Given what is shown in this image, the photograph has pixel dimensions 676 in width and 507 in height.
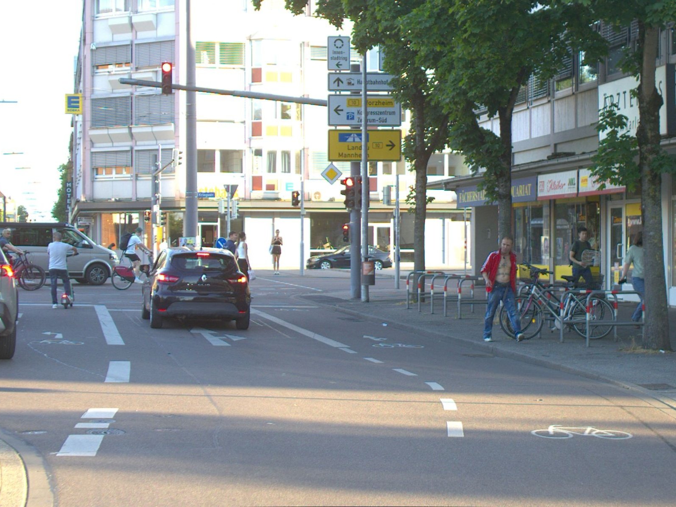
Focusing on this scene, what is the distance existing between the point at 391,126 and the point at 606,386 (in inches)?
895

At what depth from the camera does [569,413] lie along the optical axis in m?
12.8

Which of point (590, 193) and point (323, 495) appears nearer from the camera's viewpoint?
point (323, 495)

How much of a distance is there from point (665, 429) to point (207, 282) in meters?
14.2

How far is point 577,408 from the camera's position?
43.2 ft

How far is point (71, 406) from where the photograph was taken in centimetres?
1275

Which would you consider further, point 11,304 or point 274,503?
point 11,304

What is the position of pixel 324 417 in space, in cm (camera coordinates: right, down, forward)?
(-12, 136, 1210)

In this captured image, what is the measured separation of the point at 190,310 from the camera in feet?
81.4

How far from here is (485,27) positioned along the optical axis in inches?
698

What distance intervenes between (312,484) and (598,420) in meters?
4.34

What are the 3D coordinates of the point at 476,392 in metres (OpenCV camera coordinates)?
(1.41, 1.41, 14.69)

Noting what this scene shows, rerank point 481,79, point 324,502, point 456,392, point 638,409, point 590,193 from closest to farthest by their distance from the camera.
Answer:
point 324,502 < point 638,409 < point 456,392 < point 481,79 < point 590,193

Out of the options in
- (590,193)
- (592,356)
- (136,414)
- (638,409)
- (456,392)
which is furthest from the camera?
(590,193)

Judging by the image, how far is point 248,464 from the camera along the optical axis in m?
9.34

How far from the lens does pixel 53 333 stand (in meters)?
22.9

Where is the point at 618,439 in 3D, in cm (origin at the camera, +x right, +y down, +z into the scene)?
(212, 140, 1092)

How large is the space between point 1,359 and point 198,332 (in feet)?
20.2

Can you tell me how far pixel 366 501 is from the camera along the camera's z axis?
8196 mm

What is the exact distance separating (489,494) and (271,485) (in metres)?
1.30

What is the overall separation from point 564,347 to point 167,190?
5759 centimetres

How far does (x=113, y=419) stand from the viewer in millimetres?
11619
